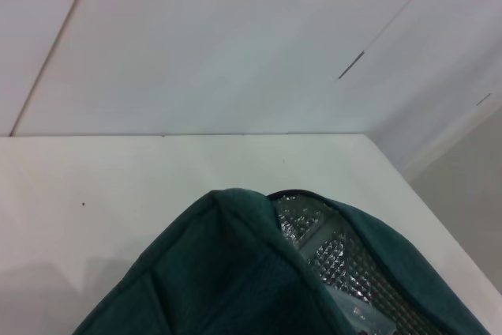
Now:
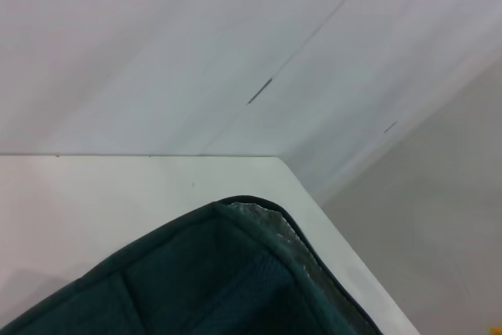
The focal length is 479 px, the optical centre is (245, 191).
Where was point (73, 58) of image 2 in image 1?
[180, 42]
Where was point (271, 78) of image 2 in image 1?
[362, 52]
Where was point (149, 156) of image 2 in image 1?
[241, 135]
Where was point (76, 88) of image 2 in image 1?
[181, 70]
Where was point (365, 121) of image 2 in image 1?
[456, 94]
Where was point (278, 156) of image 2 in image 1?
[364, 132]
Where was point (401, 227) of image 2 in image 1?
[492, 206]
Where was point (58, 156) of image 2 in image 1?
[162, 136]
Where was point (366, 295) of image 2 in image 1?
[460, 274]
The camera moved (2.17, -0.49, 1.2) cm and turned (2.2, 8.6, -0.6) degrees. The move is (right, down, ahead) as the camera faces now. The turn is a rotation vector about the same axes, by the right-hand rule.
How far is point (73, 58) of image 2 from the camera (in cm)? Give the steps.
In image 1: (180, 42)
Lens distortion: small
Corrected for the turn = (180, 42) rotated by (-2.2, -8.6, 0.6) degrees = (107, 56)
Shift in x = 107 - 73 = 34 px
Pixels from centre = 107 - 245 = -138 px
Depth = (focal length × move right - pixels from centre × move ahead) / shift = (479 × 2.17 - (-138) × 1.2) / 34 = (1039.43 - (-165.6)) / 34 = 1205.03 / 34 = 35.4 cm
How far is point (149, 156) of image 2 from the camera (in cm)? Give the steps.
In image 1: (241, 135)
Lens distortion: small
Corrected for the turn = (241, 135) rotated by (-2.2, -8.6, 0.6) degrees = (169, 153)
Shift in x = 169 - 149 = 20 px
Pixels from centre = 169 - 245 = -76 px
Depth = (focal length × move right - pixels from centre × move ahead) / shift = (479 × 2.17 - (-76) × 1.2) / 20 = (1039.43 - (-91.2)) / 20 = 1130.63 / 20 = 56.5 cm
